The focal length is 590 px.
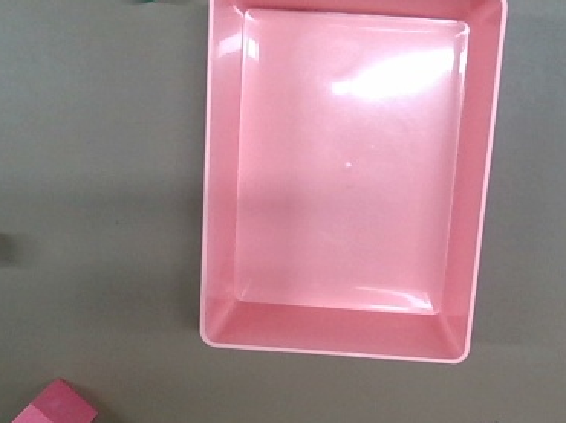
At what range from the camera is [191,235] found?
624 mm

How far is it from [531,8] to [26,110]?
509mm

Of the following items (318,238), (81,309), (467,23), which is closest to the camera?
(467,23)

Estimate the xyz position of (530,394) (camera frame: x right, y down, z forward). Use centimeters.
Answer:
(26.6, 19.8, 61.2)

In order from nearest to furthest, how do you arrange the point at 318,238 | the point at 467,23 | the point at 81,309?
1. the point at 467,23
2. the point at 318,238
3. the point at 81,309

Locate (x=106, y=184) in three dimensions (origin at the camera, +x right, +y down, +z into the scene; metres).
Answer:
(-0.179, -0.028, 0.625)

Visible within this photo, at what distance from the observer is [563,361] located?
1.974 feet

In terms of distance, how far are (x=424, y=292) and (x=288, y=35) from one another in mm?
294

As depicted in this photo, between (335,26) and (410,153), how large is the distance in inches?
5.65

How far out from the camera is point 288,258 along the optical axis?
0.618 m

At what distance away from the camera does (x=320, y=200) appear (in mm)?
603

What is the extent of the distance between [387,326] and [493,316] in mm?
119

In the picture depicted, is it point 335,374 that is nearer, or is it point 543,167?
point 543,167

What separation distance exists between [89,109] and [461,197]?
1.247 feet

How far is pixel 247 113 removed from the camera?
0.596 metres

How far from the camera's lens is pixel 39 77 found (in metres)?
0.614

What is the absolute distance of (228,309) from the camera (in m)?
0.605

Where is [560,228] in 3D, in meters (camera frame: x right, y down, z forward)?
(0.283, 0.017, 0.579)

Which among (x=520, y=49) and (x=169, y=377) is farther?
(x=169, y=377)

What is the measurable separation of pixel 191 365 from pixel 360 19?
40.1 centimetres

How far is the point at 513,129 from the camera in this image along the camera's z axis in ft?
1.866

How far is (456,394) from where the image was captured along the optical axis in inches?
24.46

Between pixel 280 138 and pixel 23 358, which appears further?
pixel 23 358
